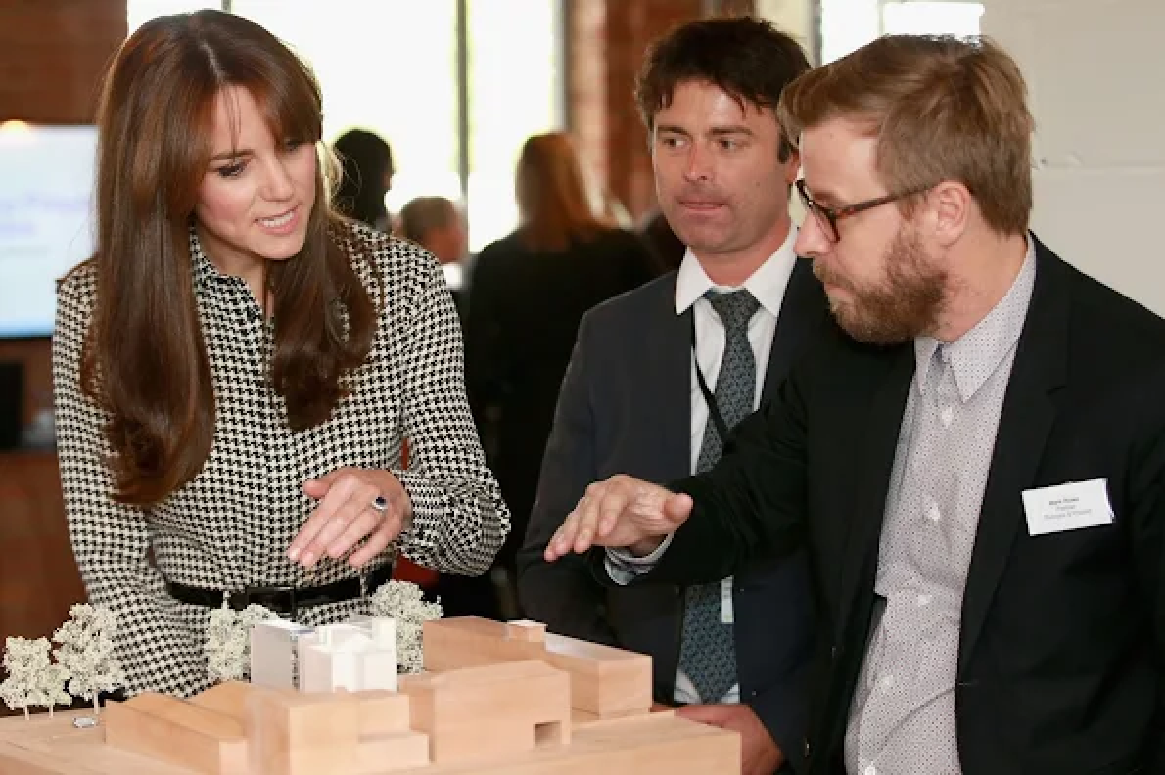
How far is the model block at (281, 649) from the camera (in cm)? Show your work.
Endpoints: (281, 618), (281, 688)
Real size ~ 7.5 cm
Apparent size = 688 - 618 = 70 px
Focal length ~ 1780 px
Distance = focal length * real size / apparent size = 1780 * 7.5 / 70 = 190.7 cm
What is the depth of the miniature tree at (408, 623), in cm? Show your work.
Endpoints: (406, 581), (406, 673)
Real size ~ 11.9 cm
Apparent size = 673 - 581 = 92 px
Distance = focal length * real size / apparent size = 1780 * 11.9 / 92 = 230.2 cm
